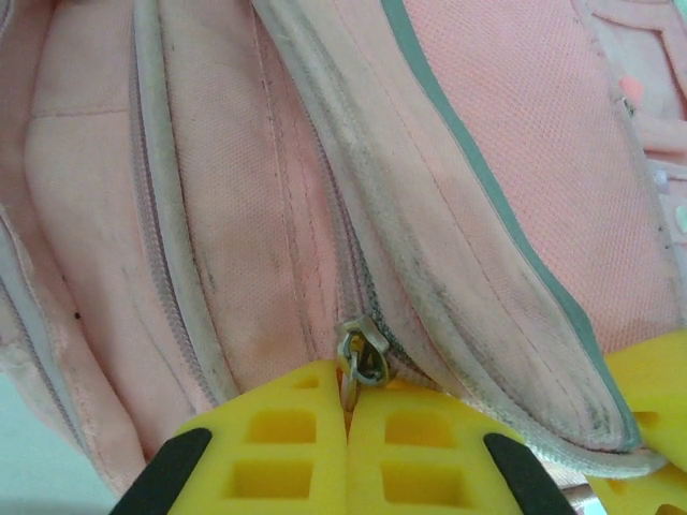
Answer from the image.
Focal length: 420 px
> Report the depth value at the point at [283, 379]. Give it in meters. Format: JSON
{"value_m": 0.081}
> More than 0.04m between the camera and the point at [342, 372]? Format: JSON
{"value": true}
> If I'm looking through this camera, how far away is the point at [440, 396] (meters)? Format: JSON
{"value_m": 0.075}
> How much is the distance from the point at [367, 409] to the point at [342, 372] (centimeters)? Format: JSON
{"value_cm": 1.4}
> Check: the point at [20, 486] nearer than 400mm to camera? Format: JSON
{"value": true}
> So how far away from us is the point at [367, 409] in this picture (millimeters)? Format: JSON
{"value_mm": 71}
